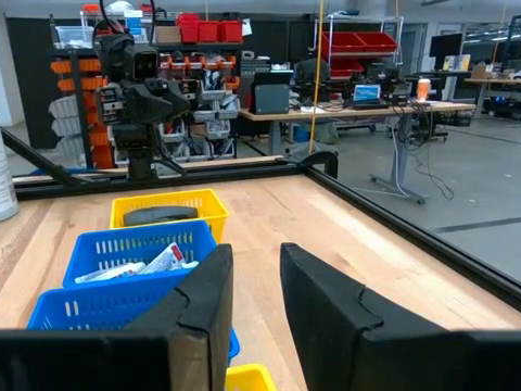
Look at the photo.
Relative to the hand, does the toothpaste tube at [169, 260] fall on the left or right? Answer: left
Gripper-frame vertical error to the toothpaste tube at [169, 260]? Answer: 16.1 cm down
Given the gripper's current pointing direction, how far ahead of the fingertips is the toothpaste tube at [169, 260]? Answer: 26.8 cm
